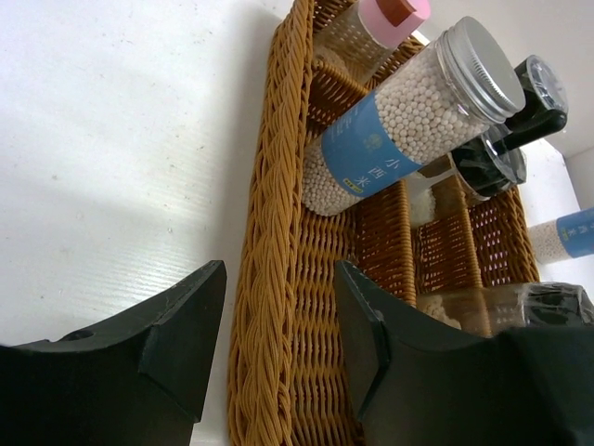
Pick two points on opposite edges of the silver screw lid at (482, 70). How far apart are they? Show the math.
Actual span ≈ 5.4 cm
Edges: (453, 26), (511, 115)
Apparent span = sqrt((511 - 453)^2 + (115 - 26)^2) = 106 px
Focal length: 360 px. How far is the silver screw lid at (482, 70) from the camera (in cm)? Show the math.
Depth = focal length * actual span / apparent span = 360 * 5.4 / 106 = 18.3 cm
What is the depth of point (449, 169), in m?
0.268
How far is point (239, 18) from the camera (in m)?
0.328
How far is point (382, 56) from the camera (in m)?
0.298
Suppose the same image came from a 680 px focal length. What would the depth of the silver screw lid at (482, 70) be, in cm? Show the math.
Depth = focal length * actual span / apparent span = 680 * 5.4 / 106 = 34.6 cm
